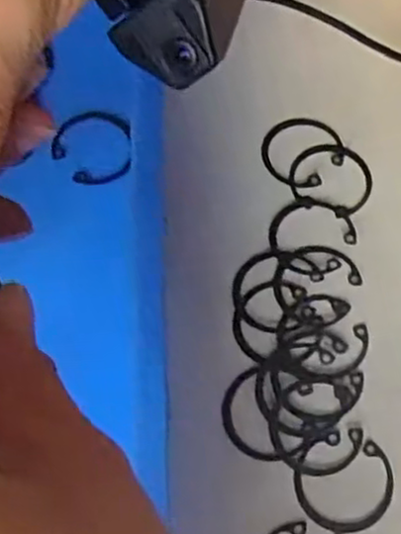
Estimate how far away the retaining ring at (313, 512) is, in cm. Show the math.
Edges: (308, 516), (386, 456)
True size: about 3.6 cm
Apparent size = sqrt((386 - 308)^2 + (516 - 456)^2) = 98 px
Focal length: about 740 px
Distance = focal length * true size / apparent size = 740 * 3.6 / 98 = 27.2 cm
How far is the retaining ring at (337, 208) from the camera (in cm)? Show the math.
Edges: (288, 180), (372, 180)
True size: about 3.7 cm
Apparent size = 372 - 288 = 84 px
Distance = focal length * true size / apparent size = 740 * 3.7 / 84 = 32.6 cm
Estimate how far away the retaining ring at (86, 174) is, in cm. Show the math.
Edges: (50, 147), (132, 147)
True size: about 3.6 cm
Apparent size = 132 - 50 = 82 px
Distance = focal length * true size / apparent size = 740 * 3.6 / 82 = 32.5 cm
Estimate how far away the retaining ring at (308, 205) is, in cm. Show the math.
Edges: (268, 240), (356, 240)
True size: about 3.7 cm
Apparent size = 356 - 268 = 88 px
Distance = focal length * true size / apparent size = 740 * 3.7 / 88 = 31.1 cm
